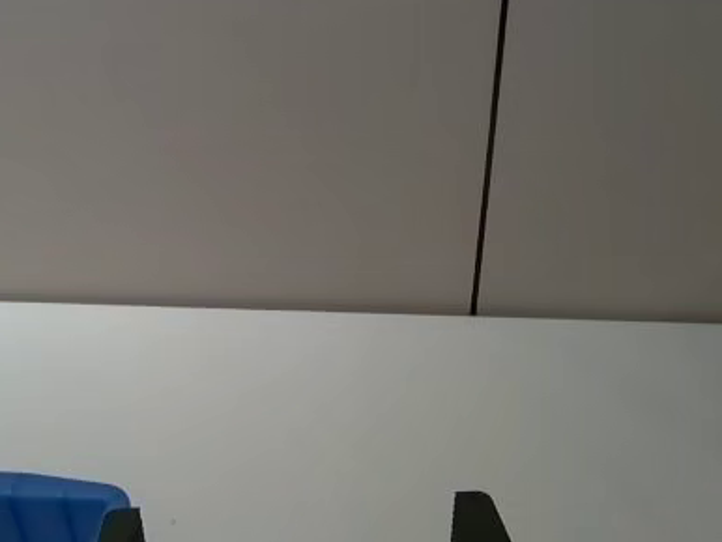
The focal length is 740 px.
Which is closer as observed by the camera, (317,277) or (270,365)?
(270,365)

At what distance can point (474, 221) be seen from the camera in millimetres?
519

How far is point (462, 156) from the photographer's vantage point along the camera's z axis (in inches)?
19.57

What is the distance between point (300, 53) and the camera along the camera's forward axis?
18.54 inches

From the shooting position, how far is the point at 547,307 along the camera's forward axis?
54.8 cm

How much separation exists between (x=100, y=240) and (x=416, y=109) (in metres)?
0.246

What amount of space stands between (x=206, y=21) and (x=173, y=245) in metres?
0.160

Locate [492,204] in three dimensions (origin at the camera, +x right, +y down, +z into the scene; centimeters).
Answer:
(8.7, -4.3, 51.2)

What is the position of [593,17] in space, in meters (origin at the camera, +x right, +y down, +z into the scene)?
(0.133, -0.145, 0.455)

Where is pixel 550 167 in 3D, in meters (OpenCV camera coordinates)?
(0.120, -0.066, 0.498)

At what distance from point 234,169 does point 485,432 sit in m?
0.240

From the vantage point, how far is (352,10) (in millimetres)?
459

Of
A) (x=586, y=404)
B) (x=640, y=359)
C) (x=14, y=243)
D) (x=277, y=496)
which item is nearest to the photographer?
(x=277, y=496)

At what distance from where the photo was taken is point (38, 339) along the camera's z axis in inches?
20.02

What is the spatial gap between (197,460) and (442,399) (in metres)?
0.156

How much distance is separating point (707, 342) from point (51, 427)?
434 mm

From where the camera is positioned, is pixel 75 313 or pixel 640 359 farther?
pixel 75 313

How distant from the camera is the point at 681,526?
381 mm

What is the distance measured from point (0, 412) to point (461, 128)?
1.132 feet

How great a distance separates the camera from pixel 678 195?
0.501 meters

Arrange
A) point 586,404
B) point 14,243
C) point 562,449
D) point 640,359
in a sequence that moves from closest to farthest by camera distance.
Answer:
1. point 562,449
2. point 586,404
3. point 640,359
4. point 14,243

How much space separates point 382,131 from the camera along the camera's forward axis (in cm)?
49.2

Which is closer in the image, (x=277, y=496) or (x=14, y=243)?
(x=277, y=496)
